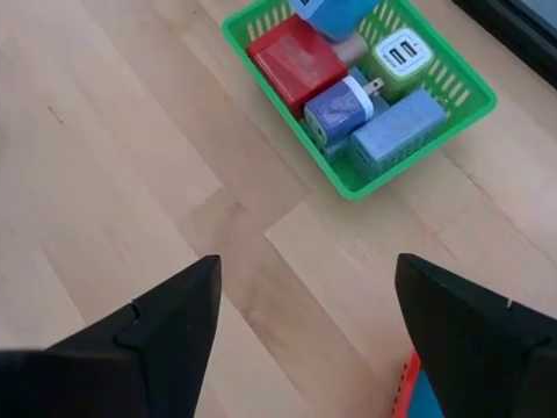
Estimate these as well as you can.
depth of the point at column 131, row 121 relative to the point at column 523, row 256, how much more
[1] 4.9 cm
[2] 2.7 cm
1
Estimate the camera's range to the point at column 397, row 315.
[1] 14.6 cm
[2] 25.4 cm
2
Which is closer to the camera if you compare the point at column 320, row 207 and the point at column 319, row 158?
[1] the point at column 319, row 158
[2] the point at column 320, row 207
1
